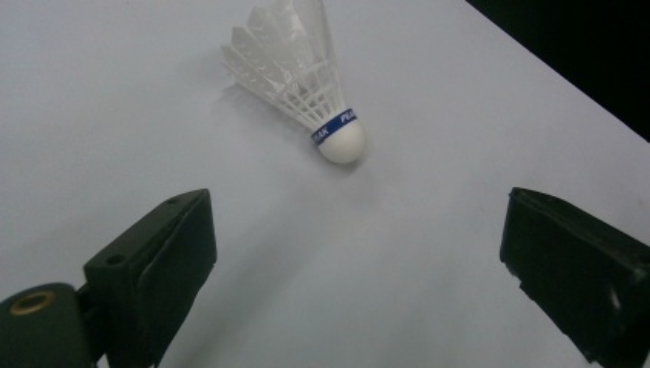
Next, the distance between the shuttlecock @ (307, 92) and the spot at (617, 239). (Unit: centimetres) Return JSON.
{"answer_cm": 13.4}
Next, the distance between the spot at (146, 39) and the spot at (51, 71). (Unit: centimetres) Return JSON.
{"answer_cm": 5.0}
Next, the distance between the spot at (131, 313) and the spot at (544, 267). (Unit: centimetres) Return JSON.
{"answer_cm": 8.5}
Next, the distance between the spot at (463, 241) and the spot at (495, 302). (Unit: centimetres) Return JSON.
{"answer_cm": 3.4}
